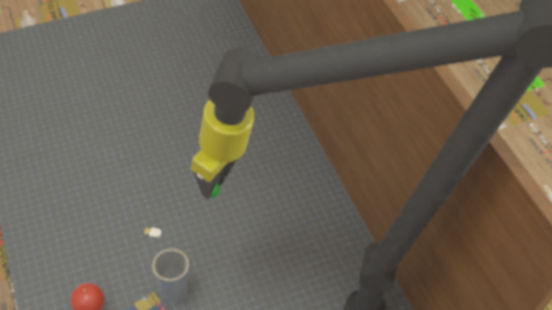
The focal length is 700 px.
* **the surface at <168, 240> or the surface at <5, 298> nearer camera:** the surface at <168, 240>
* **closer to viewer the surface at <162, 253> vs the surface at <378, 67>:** the surface at <378, 67>
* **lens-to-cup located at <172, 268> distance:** 132 cm
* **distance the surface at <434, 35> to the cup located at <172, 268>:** 74 cm
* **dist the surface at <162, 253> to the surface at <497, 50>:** 74 cm
